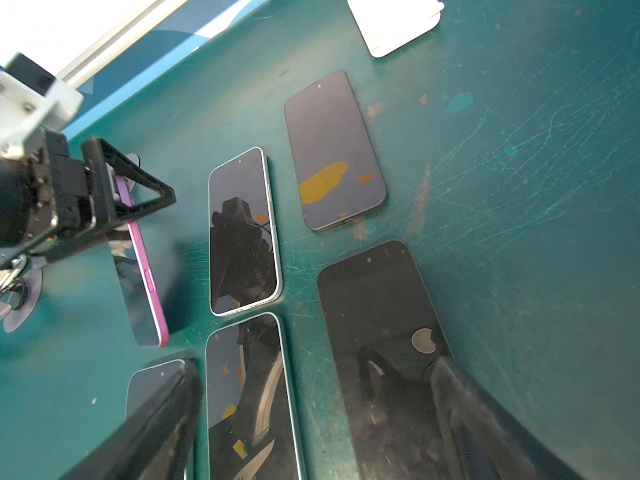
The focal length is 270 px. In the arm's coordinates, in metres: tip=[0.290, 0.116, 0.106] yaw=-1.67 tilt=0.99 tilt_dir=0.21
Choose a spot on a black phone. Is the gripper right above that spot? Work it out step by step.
Black phone: at (378, 332)
Where the gripper would land: (369, 367)
Error right in the picture ≈ 0.008 m
Error up in the picture ≈ 0.019 m
Picture right, in the arm's axes = (cos(yaw), sin(yaw)) = (cos(-1.67), sin(-1.67)) = (-0.099, -0.995)
Picture up, in the arm's axes = (-sin(yaw), cos(yaw)) = (0.995, -0.099)
Move = error right × picture right + error up × picture up = 0.008 × (-0.099, -0.995) + 0.019 × (0.995, -0.099) = (0.018, -0.010) m
New position = tip + move = (0.290, 0.116) + (0.018, -0.010) = (0.308, 0.106) m
Length of the move = √(0.018² + (-0.010)²) = 0.021 m
Lined up (within 0.02 m)? 0.021 ≥ 0.02, so no
